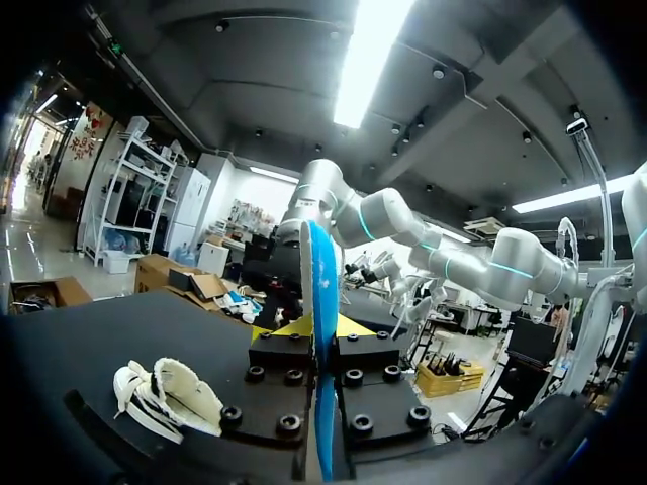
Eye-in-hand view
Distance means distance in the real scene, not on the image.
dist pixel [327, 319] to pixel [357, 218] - 0.39 m
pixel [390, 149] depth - 3.69 m
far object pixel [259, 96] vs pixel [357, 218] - pixel [259, 96]
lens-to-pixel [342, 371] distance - 0.07 m
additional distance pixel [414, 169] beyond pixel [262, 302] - 2.75 m
